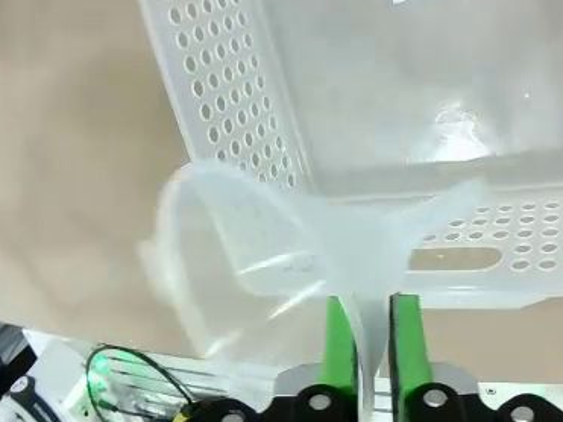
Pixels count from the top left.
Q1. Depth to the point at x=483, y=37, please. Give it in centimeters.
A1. 24.6cm

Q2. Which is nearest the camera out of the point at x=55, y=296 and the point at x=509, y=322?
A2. The point at x=509, y=322

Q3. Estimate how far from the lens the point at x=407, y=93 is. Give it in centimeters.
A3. 27.9cm

